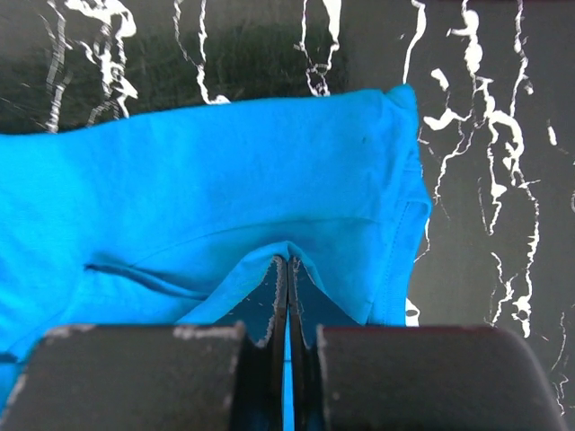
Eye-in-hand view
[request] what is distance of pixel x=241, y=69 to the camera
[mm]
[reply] 171 mm
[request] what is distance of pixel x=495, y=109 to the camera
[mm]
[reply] 181 mm
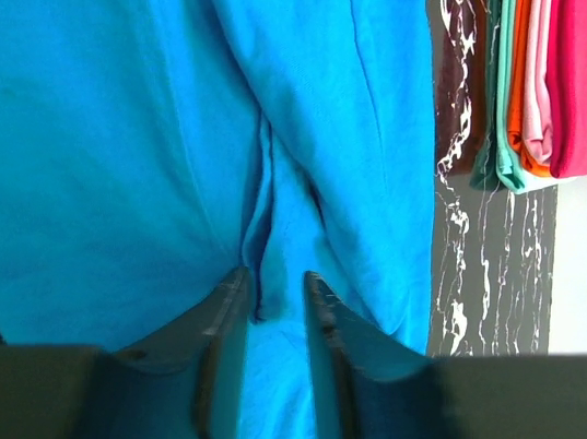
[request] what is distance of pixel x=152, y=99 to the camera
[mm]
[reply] 121 mm
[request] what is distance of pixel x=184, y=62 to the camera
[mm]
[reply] 127 mm
